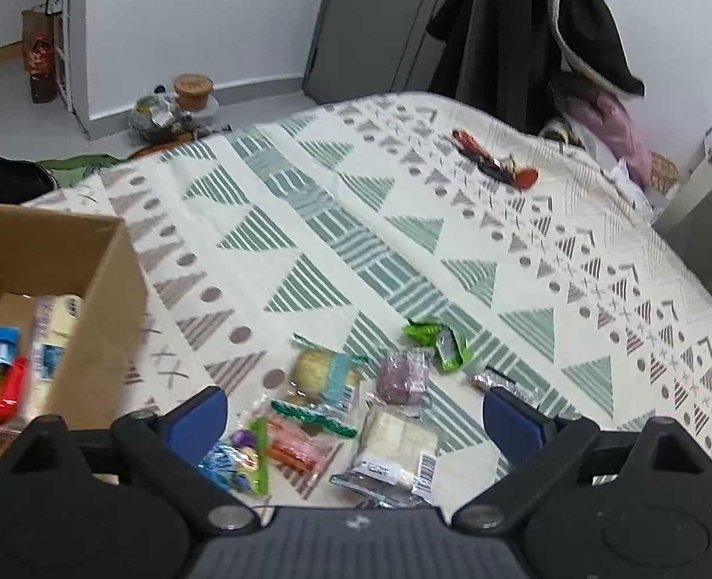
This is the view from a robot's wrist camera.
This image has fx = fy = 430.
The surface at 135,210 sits 15.7 in from the camera.
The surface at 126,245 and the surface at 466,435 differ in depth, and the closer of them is the surface at 126,245.
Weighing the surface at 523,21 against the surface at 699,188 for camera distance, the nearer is the surface at 699,188.
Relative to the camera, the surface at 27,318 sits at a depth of 11.2 in.
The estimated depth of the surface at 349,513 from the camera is 2.4 in.
